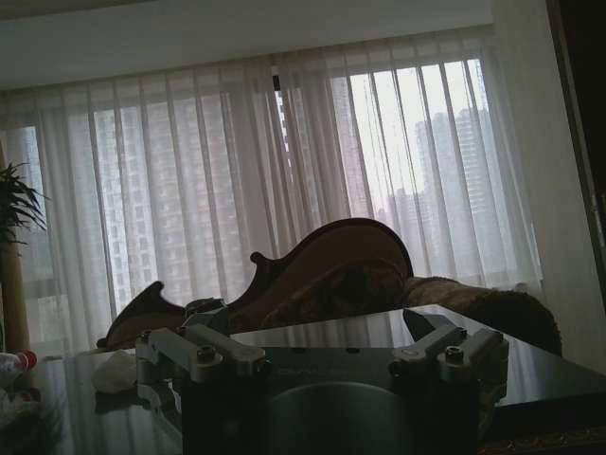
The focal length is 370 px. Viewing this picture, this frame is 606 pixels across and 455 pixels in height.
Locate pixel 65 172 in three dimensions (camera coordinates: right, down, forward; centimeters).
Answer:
(-163.7, -39.5, 256.7)

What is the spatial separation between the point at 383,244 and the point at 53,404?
164.8 centimetres

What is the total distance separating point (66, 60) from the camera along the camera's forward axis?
2.161 meters

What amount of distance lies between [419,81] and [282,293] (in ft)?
6.000

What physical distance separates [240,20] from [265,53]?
1.534 ft

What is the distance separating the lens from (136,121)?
258.8 cm

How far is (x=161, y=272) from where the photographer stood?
99.35 inches

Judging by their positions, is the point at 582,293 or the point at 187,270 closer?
the point at 582,293

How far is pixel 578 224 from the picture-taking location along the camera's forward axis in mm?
1745

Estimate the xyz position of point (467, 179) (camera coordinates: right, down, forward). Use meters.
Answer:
(1.181, -0.350, 2.594)

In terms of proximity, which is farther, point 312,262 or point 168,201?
point 168,201

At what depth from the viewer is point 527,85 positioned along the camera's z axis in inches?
76.43

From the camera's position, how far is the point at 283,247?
255.0cm

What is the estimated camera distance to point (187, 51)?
7.453ft

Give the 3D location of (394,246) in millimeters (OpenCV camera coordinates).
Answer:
(495, 91, 1930)

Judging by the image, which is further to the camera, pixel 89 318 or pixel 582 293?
pixel 89 318

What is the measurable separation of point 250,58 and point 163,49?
0.649 m

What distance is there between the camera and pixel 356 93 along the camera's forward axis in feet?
8.671

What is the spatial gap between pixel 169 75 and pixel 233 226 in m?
1.166

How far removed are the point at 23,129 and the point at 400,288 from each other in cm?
275.4

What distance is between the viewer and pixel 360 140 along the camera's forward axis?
8.603 ft
